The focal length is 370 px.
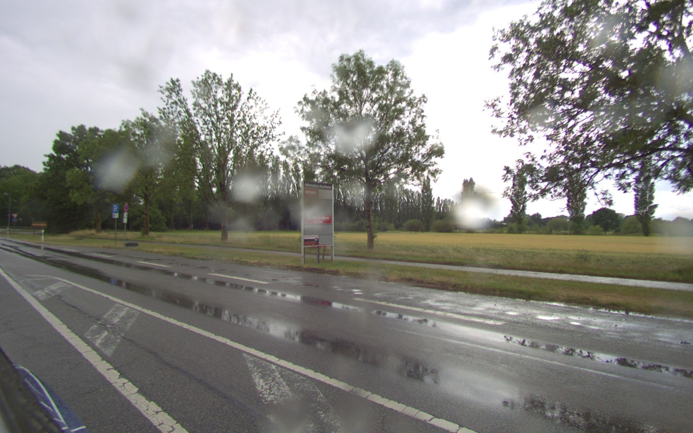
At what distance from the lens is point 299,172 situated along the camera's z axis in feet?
69.0

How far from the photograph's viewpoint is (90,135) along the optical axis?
1793 inches

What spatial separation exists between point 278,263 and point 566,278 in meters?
10.9

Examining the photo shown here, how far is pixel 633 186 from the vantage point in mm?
15553

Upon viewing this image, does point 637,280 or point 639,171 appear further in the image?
point 639,171

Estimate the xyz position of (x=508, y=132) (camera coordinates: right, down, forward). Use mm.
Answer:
(6573, -3322, 15008)

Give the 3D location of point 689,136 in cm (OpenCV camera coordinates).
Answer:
(1156, -262, 1259)

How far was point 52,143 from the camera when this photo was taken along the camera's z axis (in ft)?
147

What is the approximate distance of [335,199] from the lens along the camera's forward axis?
1592cm

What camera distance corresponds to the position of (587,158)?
14.2 m

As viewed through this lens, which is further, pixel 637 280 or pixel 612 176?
pixel 612 176

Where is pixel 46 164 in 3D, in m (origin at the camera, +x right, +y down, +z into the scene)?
(-38.94, -6.56, 46.90)

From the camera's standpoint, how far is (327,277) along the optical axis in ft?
38.9

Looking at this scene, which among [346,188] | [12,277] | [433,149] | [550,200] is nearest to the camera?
[12,277]

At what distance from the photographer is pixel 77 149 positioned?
44.8 meters

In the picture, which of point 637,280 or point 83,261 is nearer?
point 637,280

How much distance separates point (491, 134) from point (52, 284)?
1392 cm

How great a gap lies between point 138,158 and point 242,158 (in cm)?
1385

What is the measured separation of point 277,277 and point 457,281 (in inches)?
212

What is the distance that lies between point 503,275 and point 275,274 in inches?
297

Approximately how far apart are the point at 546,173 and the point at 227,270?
518 inches

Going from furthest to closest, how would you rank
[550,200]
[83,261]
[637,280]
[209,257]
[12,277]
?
[209,257]
[550,200]
[83,261]
[637,280]
[12,277]

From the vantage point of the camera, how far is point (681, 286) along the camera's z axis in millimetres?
10960
